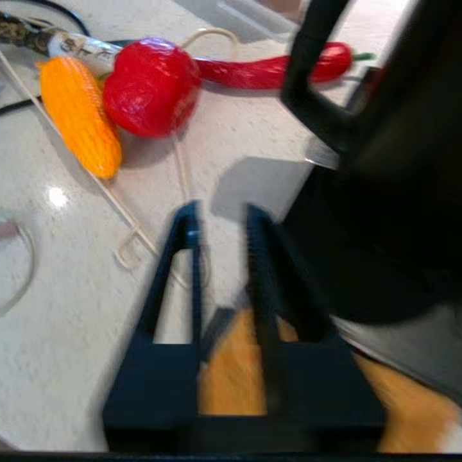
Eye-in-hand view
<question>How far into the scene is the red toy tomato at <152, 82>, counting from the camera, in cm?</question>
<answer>30.7 cm.</answer>
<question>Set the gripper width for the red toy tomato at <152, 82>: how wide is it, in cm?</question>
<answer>6.7 cm.</answer>
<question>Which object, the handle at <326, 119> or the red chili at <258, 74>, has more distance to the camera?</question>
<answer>The red chili.</answer>
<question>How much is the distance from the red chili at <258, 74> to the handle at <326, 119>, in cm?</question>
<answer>11.3 cm.</answer>
